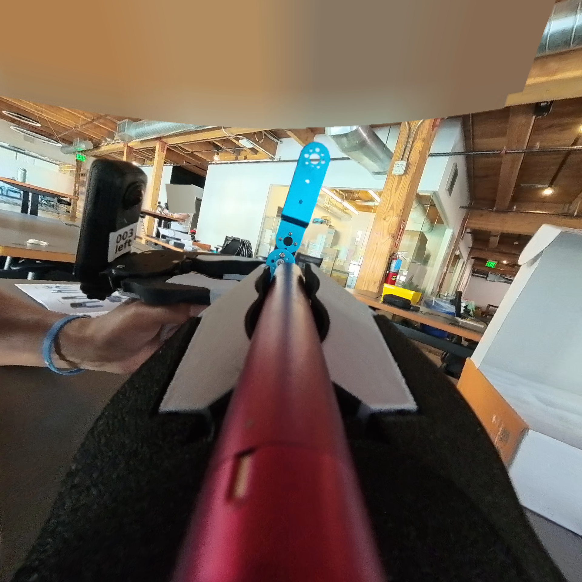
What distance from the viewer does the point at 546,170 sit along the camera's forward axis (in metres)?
4.285

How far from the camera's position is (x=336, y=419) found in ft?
0.161

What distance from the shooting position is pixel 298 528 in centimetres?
4.1

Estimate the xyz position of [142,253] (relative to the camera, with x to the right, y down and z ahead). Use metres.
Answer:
(-0.151, -0.038, 0.249)

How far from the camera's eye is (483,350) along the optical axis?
0.453 m

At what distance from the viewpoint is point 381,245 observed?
270.3cm

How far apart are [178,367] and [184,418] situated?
1.7cm

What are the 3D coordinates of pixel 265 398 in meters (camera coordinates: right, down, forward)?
(-0.005, 0.021, 0.049)

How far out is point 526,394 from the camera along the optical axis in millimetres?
438

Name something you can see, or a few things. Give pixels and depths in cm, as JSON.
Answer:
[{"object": "red screwdriver", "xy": [283, 409], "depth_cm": 4.6}, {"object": "round blue disc", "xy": [280, 259], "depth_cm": 16.0}]

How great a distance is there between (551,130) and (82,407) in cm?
541.9

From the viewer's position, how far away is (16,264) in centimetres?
111.5

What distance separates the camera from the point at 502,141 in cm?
380.9

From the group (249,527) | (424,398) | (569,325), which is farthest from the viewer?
(569,325)

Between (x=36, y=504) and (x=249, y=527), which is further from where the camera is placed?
(x=36, y=504)

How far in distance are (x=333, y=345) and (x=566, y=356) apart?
597 mm

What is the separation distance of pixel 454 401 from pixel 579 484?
353mm
